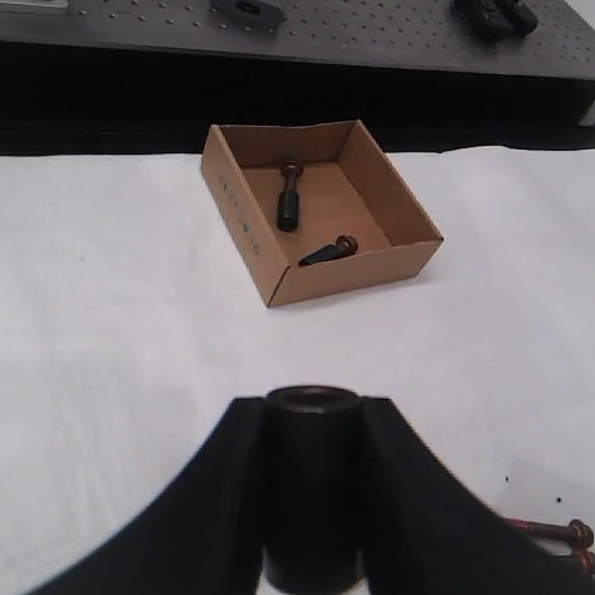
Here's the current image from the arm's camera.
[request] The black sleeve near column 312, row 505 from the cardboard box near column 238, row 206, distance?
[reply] About 38.2cm
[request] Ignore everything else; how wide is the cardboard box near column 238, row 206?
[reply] About 15.8cm
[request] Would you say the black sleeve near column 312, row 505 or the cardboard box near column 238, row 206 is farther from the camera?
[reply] The cardboard box
